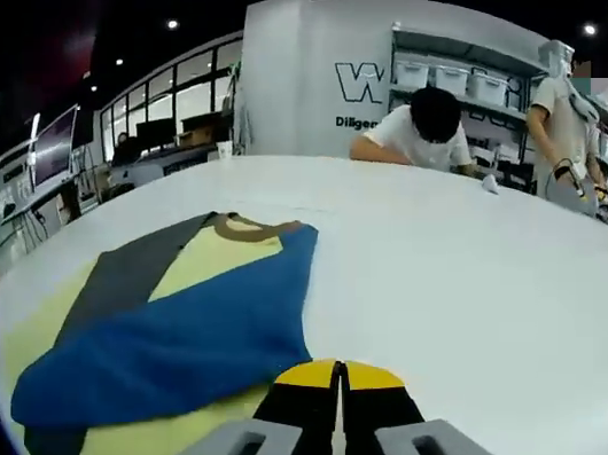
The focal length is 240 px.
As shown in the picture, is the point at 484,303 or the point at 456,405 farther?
the point at 484,303

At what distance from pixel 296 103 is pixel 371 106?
0.79 metres

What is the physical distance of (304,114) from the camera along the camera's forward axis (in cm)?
249.0

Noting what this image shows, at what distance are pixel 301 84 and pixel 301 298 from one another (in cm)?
266.7

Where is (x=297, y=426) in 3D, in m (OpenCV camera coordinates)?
(-0.004, 0.057, 0.053)

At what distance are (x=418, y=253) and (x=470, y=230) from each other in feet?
0.49

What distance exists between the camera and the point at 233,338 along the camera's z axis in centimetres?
16.4

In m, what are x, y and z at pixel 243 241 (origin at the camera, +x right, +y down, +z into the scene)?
(-0.078, 0.017, 0.305)

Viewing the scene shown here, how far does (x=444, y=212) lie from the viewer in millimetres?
411

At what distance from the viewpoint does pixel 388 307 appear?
19.4 cm

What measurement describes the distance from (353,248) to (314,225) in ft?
0.28

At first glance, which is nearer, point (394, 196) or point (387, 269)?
point (387, 269)

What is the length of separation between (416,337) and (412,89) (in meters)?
2.01

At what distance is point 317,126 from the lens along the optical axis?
2550 mm

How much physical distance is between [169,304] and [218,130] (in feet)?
8.90

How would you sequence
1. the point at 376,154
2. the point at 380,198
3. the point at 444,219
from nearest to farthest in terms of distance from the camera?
1. the point at 444,219
2. the point at 380,198
3. the point at 376,154

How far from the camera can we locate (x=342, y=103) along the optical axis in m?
2.39

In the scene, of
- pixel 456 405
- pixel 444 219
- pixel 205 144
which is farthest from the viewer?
pixel 205 144

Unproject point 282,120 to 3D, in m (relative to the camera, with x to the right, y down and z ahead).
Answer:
(-0.248, -1.152, 2.436)

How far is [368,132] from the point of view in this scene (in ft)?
3.11

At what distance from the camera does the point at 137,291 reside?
21.3 centimetres

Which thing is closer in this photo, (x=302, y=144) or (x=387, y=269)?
(x=387, y=269)

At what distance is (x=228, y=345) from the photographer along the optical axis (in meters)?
0.16
